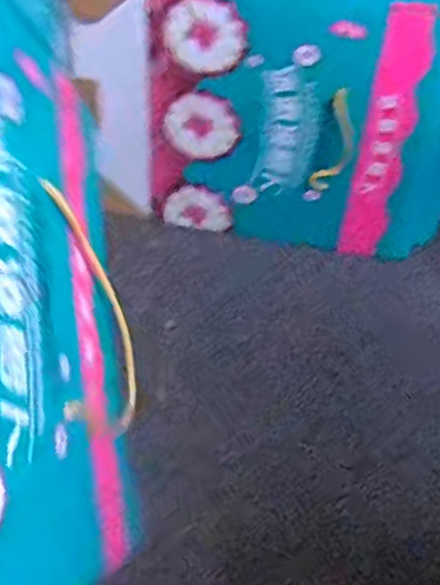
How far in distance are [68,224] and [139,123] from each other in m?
0.47

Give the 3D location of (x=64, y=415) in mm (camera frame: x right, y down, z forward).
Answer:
(-87, 69, 389)

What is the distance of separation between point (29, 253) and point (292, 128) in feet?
1.76

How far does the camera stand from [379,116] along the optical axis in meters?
0.82

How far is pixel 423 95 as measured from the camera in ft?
2.59

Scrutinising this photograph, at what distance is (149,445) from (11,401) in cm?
52.4

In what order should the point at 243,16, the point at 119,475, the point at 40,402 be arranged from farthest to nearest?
the point at 243,16 → the point at 119,475 → the point at 40,402

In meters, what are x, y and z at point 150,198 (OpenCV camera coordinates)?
(-0.094, -0.128, 0.944)

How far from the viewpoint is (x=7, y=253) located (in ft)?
1.14

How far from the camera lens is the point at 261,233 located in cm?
95.2

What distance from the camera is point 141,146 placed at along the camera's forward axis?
90.1 centimetres

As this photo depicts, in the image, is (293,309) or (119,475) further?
(293,309)

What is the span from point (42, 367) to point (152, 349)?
0.51 metres

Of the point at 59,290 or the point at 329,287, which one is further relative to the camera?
the point at 329,287

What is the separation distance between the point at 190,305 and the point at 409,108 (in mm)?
366

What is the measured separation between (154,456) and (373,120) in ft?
1.57

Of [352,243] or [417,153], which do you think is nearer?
[417,153]

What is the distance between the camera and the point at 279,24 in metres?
0.76

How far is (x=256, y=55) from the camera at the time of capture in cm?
79.2

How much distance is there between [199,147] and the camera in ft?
2.87

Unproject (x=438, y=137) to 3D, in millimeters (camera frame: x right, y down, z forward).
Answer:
(265, -189, 833)

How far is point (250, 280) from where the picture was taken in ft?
3.08

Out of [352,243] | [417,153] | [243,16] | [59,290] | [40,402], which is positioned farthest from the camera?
[352,243]
